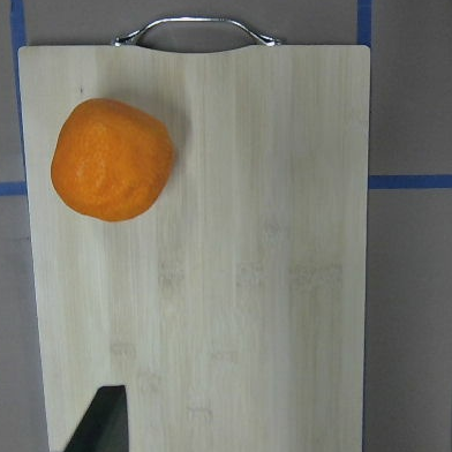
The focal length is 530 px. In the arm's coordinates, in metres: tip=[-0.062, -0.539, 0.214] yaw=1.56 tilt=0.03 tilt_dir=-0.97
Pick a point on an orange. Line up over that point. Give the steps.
Orange: at (114, 153)
Going straight down, the gripper lands at: (270, 245)
Error right in the image ≈ -0.090 m
Error up in the image ≈ 0.070 m
Image right, in the arm's axes = (cos(yaw), sin(yaw)) = (cos(1.56), sin(1.56)) = (0.011, 1.000)
Image up, in the arm's axes = (-sin(yaw), cos(yaw)) = (-1.000, 0.011)
Move = error right × image right + error up × image up = -0.090 × (0.011, 1.000) + 0.070 × (-1.000, 0.011) = (-0.071, -0.089) m
New position = tip + move = (-0.062, -0.539) + (-0.071, -0.089) = (-0.133, -0.628) m
Distance to move = √((-0.071)² + (-0.089)²) = 0.114 m
Lined up already (within 0.02 m)? 0.114 ≥ 0.02, so no
